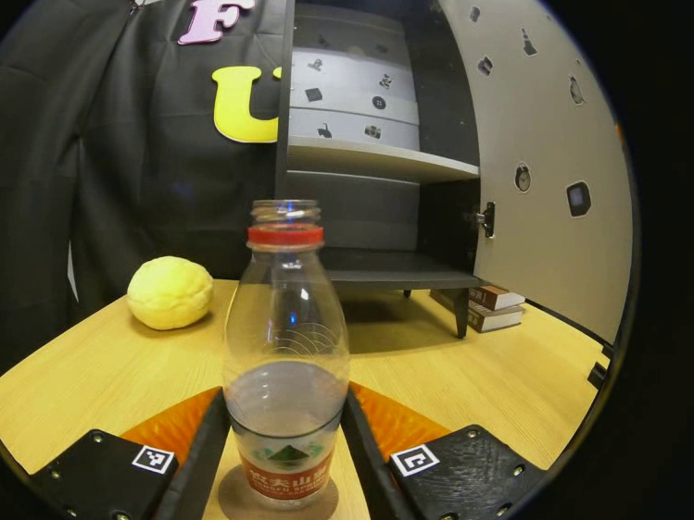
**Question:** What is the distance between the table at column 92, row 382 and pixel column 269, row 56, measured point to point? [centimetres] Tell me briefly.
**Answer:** Around 112.1 cm.

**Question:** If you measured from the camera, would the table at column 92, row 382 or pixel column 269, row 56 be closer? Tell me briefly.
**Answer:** The table at column 92, row 382 is nearer.

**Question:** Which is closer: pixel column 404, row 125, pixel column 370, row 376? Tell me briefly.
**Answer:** Closer: pixel column 370, row 376

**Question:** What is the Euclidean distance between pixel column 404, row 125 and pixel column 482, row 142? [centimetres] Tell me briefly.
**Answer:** Somewhere around 31.2 cm.

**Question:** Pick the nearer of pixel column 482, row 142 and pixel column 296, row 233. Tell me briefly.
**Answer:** Pixel column 296, row 233 is closest.

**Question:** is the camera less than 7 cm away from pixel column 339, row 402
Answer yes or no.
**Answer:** no

